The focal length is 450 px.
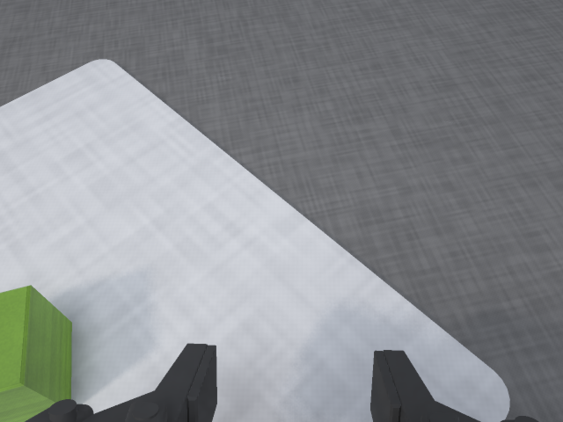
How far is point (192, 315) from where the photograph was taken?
160 mm

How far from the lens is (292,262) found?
0.559ft

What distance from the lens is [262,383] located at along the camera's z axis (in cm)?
14.5

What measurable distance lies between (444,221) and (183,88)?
0.485 feet

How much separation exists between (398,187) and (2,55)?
0.237 meters

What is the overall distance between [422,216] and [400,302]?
0.041m

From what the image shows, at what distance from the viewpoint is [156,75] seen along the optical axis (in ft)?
0.807

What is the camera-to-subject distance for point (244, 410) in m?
0.140

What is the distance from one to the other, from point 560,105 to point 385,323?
0.147 metres

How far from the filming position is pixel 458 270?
6.59 inches

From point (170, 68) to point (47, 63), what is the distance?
0.234 feet

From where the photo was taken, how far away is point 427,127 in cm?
21.2

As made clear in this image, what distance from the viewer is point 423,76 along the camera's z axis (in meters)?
0.234

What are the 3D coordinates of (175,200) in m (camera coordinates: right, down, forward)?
(-0.045, -0.004, 0.191)

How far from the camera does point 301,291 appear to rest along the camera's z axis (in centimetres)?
16.3

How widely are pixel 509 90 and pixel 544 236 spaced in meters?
0.088

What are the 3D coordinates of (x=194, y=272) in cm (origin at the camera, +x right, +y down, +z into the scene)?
(-3.2, 2.3, 17.0)

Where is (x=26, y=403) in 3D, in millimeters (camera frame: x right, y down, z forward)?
(-72, 55, 129)
